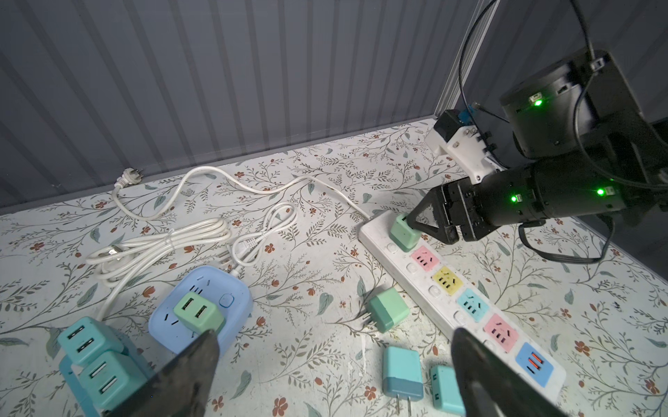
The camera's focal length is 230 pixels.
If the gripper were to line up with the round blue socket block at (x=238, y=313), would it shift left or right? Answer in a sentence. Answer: The lateral correction needed for the round blue socket block at (x=238, y=313) is to the left.
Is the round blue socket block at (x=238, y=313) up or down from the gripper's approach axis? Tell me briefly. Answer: It's down in the gripper's frame.
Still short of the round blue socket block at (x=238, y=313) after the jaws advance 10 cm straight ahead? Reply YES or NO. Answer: YES
